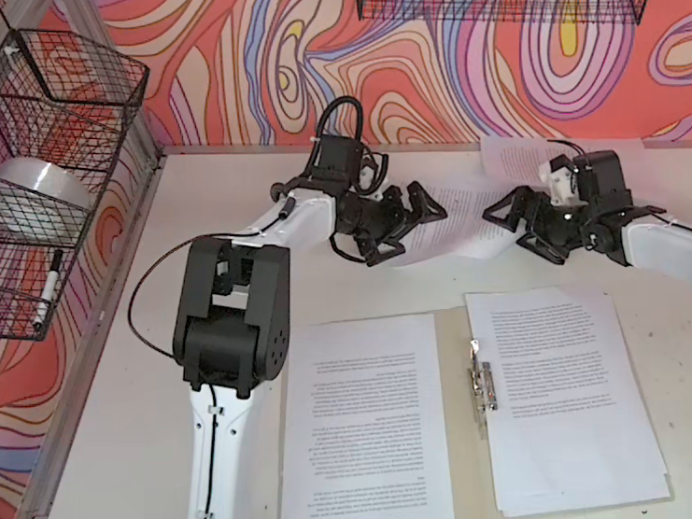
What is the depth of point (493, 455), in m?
0.87
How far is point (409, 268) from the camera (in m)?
1.06
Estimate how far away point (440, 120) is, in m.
1.25
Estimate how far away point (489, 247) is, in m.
1.07
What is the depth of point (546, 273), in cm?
105.6
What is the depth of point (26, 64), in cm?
85.7
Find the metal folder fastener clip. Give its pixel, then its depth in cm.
(484, 396), 92.2 cm
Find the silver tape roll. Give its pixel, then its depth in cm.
(25, 197), 70.8 cm
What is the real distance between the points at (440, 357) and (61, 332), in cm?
55.1
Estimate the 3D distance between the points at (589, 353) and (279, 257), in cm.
51.6
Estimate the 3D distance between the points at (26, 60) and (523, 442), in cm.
79.4
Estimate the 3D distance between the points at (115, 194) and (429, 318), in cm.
58.9
